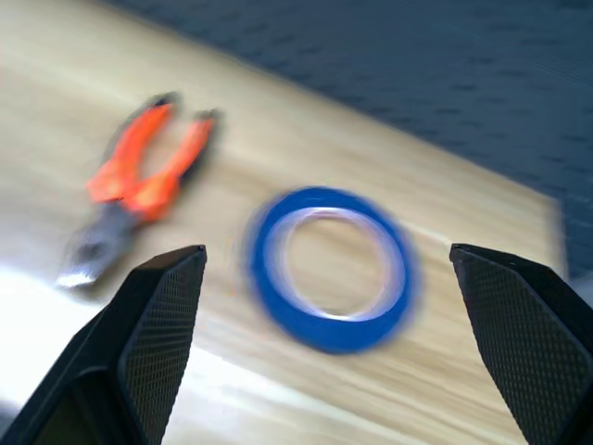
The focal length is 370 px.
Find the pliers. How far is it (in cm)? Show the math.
Location: (132, 201)
Edge pixels: (98, 171), (163, 215)
Size in the image = sqrt((163 - 98)**2 + (215 - 171)**2) = 78 px
Real size ~ 4.9 cm
Depth = focal length * real size / size in the image = 370 * 4.9 / 78 = 23.2 cm
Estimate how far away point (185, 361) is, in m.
0.084
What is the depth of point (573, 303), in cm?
6.6
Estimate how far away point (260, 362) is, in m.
0.193
